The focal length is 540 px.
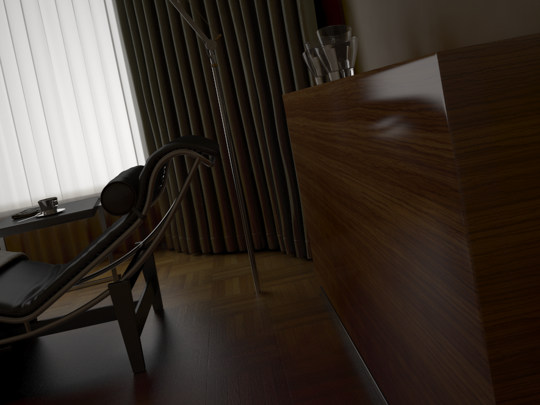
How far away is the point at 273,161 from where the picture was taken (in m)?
2.97

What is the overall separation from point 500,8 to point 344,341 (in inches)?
48.1

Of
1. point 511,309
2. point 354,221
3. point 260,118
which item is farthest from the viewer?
point 260,118

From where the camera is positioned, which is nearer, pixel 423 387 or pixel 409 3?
pixel 423 387

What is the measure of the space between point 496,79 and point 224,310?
2000 mm

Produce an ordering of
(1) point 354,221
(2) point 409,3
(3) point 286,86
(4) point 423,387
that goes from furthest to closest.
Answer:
(3) point 286,86 > (2) point 409,3 > (1) point 354,221 > (4) point 423,387

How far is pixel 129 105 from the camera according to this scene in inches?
144

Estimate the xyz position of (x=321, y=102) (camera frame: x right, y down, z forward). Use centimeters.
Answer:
(14, -27, 143)

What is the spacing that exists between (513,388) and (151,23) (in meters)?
3.08

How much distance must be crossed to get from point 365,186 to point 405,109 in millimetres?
374

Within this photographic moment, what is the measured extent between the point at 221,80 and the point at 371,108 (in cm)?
225

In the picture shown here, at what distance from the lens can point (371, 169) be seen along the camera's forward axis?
1.07 metres

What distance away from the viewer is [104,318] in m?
2.32

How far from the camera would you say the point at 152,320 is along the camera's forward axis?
8.32ft

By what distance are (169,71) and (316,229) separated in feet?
5.53

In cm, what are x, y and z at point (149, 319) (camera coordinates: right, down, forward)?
(-56, 53, 256)

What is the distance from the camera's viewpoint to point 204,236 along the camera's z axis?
344cm

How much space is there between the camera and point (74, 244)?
3771mm

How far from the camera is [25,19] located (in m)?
3.50

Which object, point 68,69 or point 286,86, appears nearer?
point 286,86

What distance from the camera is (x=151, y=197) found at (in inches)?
77.5

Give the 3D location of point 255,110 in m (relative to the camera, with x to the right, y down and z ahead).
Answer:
(-0.08, -0.52, 3.00)
